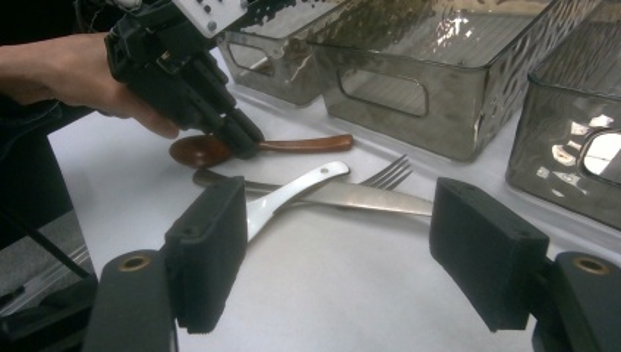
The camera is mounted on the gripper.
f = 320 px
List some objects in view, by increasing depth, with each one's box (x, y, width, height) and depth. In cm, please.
1. clear gray plastic bin: [505, 0, 116, 229], 16.5 cm
2. clear gray plastic bin: [309, 0, 290, 161], 19.7 cm
3. silver knife: [193, 169, 241, 47], 22.7 cm
4. white spoon: [246, 161, 104, 81], 23.4 cm
5. silver fork: [193, 155, 219, 40], 24.3 cm
6. clear gray plastic bin: [218, 0, 135, 106], 32.0 cm

